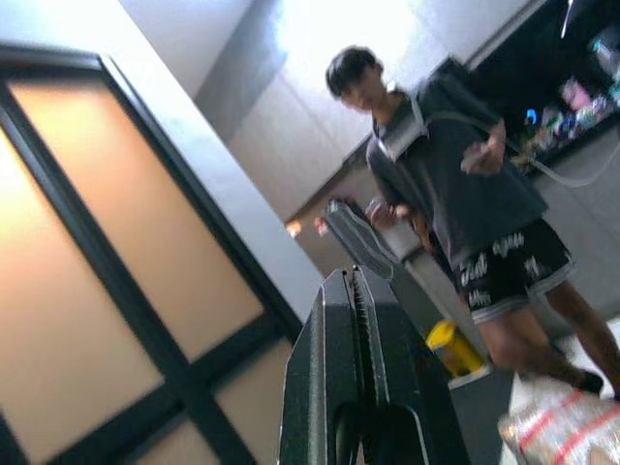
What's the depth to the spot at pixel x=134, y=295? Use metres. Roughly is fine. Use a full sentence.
The spot at pixel x=134, y=295 appears at a camera distance of 1.00 m.

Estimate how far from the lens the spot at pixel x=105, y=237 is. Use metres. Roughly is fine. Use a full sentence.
The depth at the spot at pixel x=105, y=237 is 1.04 m.

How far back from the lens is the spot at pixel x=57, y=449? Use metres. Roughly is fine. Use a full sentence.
The distance from the camera to the spot at pixel x=57, y=449 is 0.80 m.

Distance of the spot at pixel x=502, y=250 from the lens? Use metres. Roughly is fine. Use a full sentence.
From where the picture was taken, the spot at pixel x=502, y=250 is about 1.32 m away.

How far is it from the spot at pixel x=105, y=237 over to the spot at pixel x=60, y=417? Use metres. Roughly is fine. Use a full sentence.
Measured point to point, the spot at pixel x=105, y=237 and the spot at pixel x=60, y=417 are 0.43 m apart.

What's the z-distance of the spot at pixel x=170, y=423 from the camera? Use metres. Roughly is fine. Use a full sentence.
The spot at pixel x=170, y=423 sits 0.90 m from the camera.

